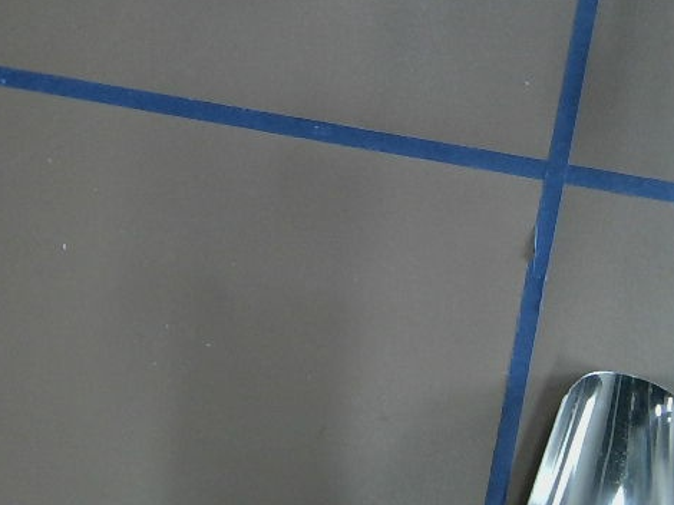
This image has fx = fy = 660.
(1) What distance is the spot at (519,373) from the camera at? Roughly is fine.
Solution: ~33 cm
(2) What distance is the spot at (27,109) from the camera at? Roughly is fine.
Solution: ~35 cm
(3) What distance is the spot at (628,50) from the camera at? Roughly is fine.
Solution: ~33 cm
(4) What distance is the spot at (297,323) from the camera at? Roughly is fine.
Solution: ~34 cm
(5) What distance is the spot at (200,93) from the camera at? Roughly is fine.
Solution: ~35 cm
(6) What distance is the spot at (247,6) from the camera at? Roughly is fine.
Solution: ~34 cm
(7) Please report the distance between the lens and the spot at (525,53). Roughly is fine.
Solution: ~33 cm
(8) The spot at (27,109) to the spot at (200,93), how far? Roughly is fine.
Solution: ~9 cm
